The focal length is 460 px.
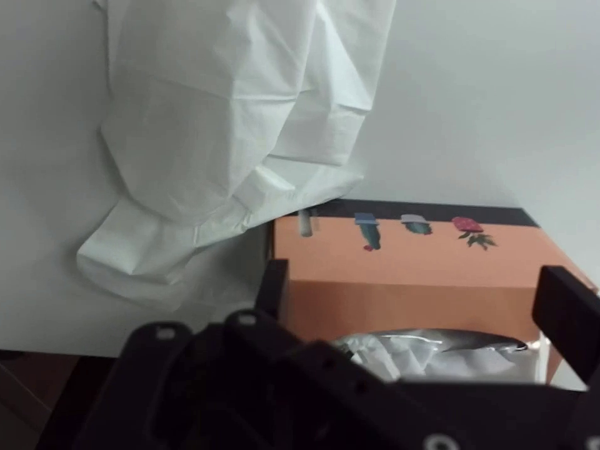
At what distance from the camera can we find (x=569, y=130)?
0.382 meters

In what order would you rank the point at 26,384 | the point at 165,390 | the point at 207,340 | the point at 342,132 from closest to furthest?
the point at 165,390 < the point at 207,340 < the point at 342,132 < the point at 26,384

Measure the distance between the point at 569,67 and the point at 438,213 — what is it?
0.506 ft

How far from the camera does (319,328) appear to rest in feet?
1.038

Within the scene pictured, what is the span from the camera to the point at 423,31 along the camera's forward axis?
0.335 m

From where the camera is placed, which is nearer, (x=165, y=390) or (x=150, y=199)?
(x=165, y=390)

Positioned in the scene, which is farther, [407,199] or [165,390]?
[407,199]

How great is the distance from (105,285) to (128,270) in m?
0.029

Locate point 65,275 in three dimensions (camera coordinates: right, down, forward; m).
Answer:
(-0.213, 0.046, 0.432)

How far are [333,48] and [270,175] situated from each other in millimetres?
114

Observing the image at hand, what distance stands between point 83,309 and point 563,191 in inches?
18.40

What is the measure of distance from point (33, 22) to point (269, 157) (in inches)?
7.23

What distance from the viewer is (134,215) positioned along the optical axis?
15.86 inches

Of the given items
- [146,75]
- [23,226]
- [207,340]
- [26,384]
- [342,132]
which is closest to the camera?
[207,340]

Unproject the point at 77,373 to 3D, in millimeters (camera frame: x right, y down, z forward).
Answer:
(-295, 198, 630)

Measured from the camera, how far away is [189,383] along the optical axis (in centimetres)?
11.2

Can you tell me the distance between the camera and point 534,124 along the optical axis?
37.7cm

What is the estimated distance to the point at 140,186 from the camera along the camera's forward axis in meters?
0.389

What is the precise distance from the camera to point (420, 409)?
7.6cm

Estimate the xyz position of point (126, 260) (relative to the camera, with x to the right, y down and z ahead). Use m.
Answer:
(-0.157, 0.033, 0.427)

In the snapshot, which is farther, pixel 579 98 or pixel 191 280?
pixel 191 280

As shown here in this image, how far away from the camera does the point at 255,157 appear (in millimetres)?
370

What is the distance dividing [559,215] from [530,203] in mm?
36
